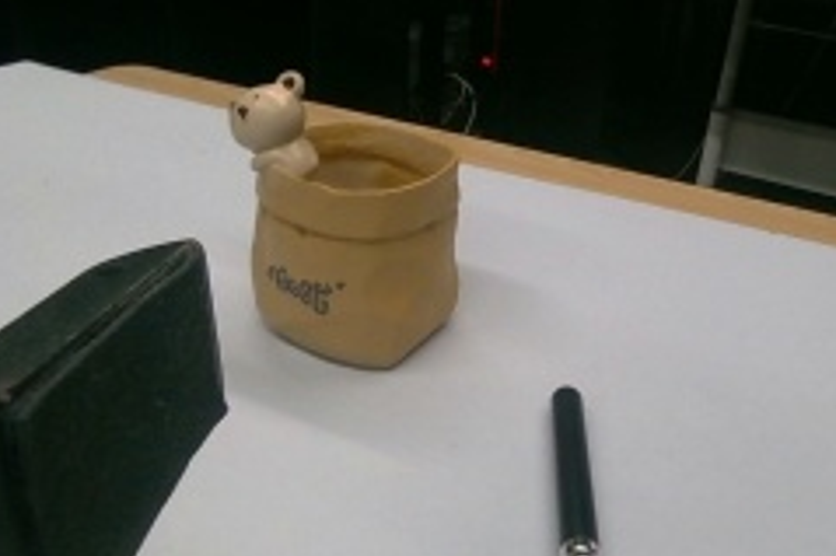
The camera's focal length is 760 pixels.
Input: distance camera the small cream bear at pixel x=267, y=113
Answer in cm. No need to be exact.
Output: Close to 27 cm.
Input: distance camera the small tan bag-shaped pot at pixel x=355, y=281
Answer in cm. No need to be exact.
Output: Close to 28 cm.
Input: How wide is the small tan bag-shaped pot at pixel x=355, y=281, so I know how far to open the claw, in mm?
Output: It's about 77 mm across.
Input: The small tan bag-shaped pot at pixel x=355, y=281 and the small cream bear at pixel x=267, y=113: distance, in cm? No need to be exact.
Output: Estimated: 7 cm.
